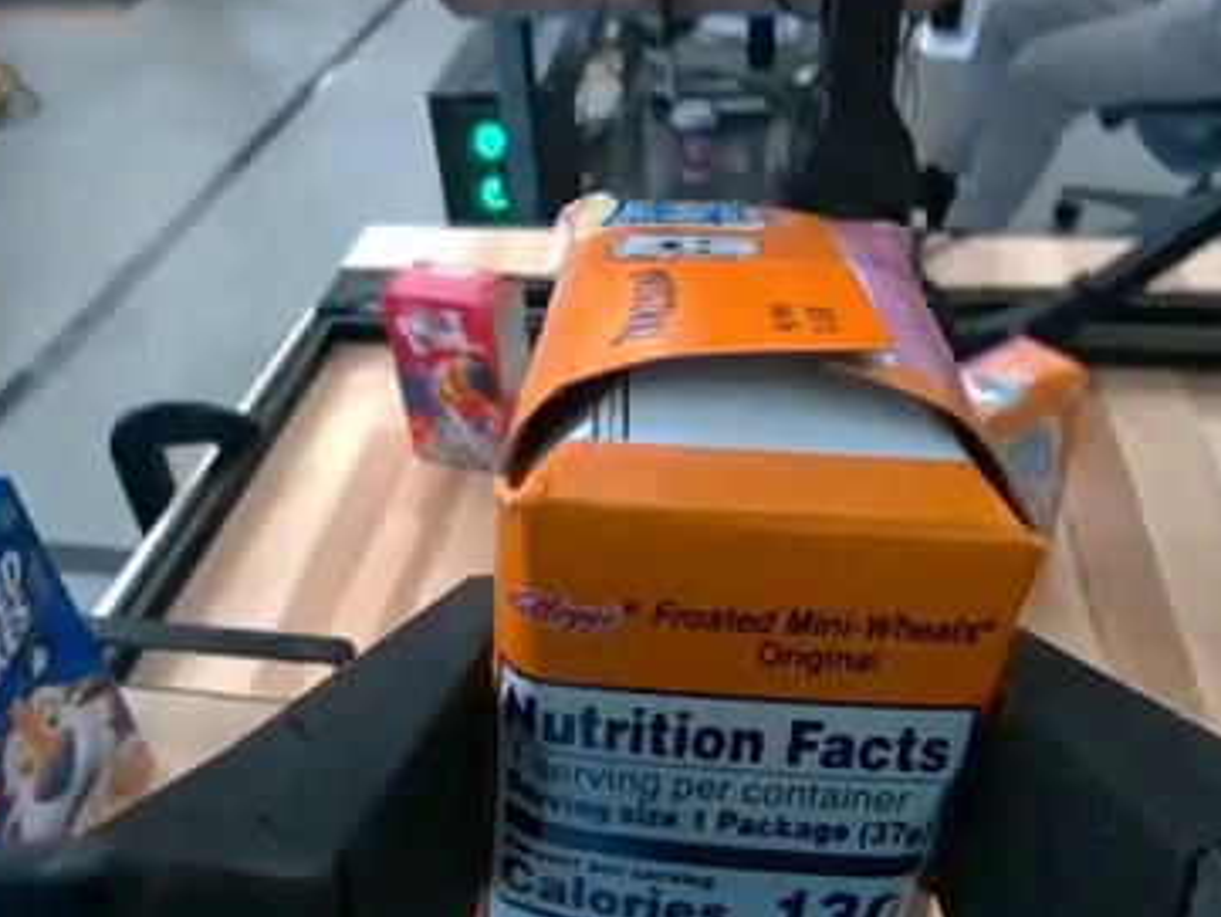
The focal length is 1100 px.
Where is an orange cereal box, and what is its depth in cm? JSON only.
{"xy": [755, 600], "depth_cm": 7.5}
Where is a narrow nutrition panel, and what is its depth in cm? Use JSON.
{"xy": [739, 769], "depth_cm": 8.1}
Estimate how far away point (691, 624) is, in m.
0.076
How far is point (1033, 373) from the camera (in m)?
0.533
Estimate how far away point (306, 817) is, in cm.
6.1
